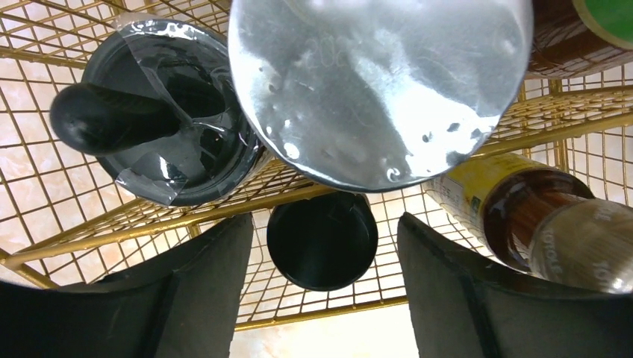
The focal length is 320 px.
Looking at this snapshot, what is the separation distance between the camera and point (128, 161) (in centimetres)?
10.4

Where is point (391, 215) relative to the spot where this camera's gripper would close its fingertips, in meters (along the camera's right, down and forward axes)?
(0.056, 0.010, 0.110)

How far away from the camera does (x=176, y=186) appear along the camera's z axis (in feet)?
0.35

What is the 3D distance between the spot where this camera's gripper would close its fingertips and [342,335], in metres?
0.19

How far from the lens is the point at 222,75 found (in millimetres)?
98

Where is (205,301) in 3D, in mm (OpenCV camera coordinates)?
(-34, 36, 93)

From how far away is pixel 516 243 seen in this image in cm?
9.2

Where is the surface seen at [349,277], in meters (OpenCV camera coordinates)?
(0.010, 0.036, 0.117)

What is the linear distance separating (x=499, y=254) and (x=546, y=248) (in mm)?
26

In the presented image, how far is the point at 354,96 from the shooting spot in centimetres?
6.0

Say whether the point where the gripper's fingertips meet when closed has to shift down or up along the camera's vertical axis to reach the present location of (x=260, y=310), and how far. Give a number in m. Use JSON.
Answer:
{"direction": "down", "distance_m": 0.100}

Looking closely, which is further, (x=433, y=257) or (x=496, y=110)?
(x=433, y=257)

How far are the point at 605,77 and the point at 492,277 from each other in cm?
22.9

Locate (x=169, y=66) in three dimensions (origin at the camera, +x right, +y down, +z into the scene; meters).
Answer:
(-0.046, -0.034, 0.098)

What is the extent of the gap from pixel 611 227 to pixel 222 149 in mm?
102

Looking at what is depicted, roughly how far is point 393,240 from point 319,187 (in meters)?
0.18

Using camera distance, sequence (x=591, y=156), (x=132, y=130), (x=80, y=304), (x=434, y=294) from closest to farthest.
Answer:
(x=80, y=304), (x=132, y=130), (x=434, y=294), (x=591, y=156)

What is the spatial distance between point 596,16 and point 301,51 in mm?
69

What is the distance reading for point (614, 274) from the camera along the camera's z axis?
0.06m

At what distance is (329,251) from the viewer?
11.6 centimetres

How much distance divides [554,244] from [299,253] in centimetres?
7.6

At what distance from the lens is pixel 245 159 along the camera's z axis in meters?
0.11

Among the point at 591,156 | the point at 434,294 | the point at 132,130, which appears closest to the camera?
the point at 132,130

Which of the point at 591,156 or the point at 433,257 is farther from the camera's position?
the point at 591,156

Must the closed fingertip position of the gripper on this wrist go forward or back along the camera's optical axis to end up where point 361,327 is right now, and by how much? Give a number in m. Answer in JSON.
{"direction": "forward", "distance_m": 0.138}

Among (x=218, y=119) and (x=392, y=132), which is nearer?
(x=392, y=132)

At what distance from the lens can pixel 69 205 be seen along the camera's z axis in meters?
0.28
